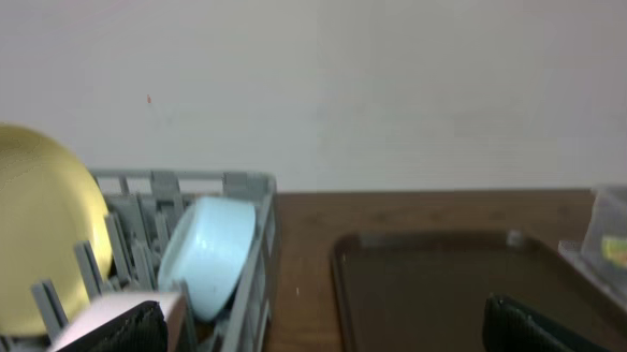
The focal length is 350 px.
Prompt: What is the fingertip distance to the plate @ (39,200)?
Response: The distance from the fingertips to the plate @ (39,200) is 0.362 meters.

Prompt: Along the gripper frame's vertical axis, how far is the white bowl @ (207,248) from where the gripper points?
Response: The TCP, moving up or down in the gripper's own frame to center on the white bowl @ (207,248), needs to go 0.093 meters down.

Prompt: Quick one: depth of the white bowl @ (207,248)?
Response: In this image, the depth of the white bowl @ (207,248) is roughly 0.286 meters.

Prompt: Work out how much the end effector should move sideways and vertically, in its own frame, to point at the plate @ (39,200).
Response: To line the gripper up with the plate @ (39,200) in its own frame, it should move 0.271 meters left and 0.080 meters down.

